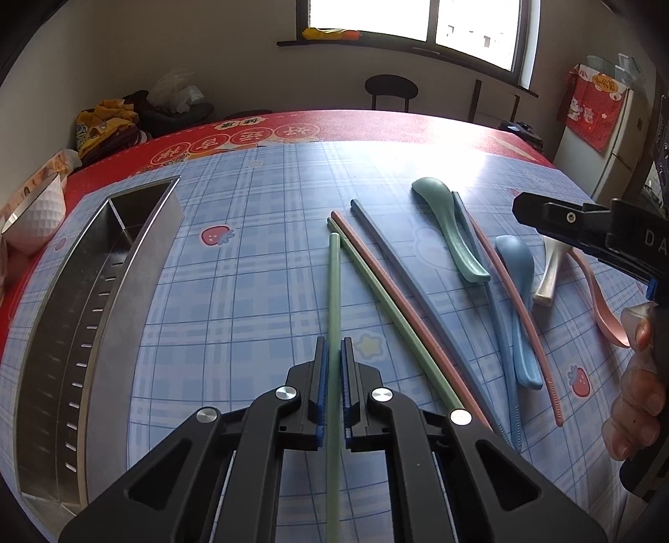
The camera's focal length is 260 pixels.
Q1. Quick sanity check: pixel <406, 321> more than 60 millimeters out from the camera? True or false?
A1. true

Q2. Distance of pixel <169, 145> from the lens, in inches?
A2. Roughly 14.1 inches from the viewpoint.

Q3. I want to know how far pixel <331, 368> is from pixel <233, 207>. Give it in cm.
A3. Straight line: 17.0 centimeters.

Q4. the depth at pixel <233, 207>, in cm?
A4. The depth is 21.5 centimeters.

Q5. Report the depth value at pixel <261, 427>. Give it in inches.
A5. The depth is 2.4 inches.

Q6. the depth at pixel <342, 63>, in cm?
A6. Maybe 85.1 centimeters.

